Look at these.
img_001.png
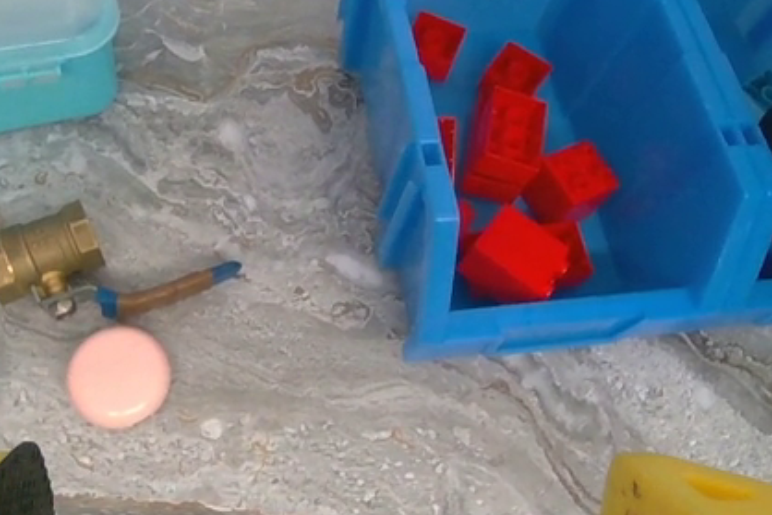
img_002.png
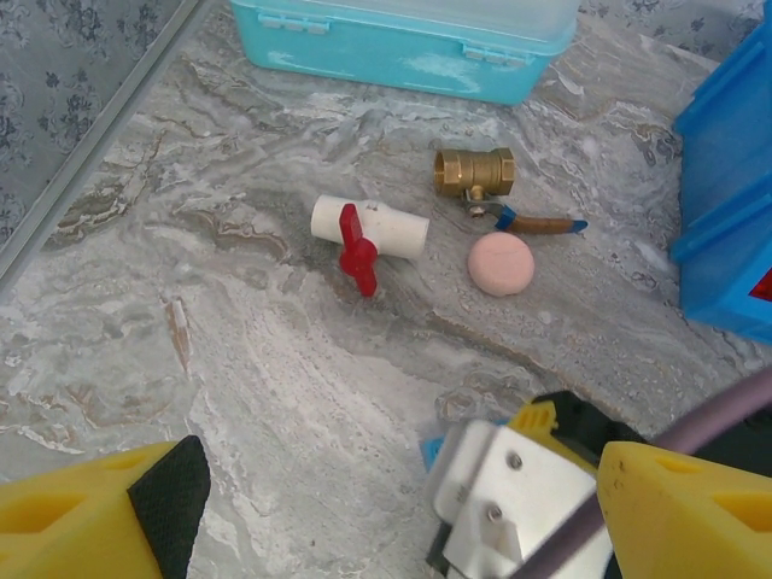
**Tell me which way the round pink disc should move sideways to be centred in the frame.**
left

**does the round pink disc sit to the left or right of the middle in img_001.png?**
left

